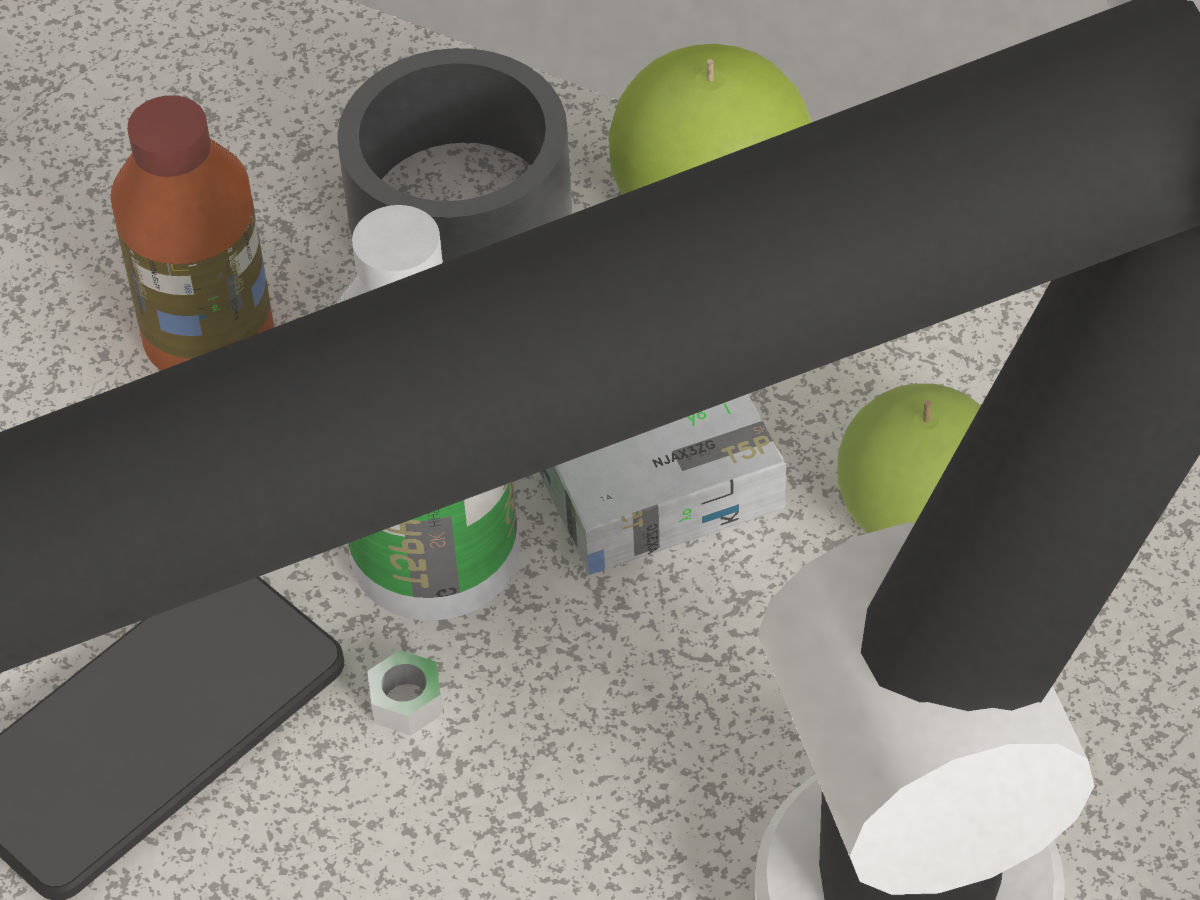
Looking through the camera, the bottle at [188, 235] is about 1.3 m away.
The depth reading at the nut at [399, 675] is 1.2 m.
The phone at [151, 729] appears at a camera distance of 1.2 m.
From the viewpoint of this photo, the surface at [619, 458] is 1.3 m away.
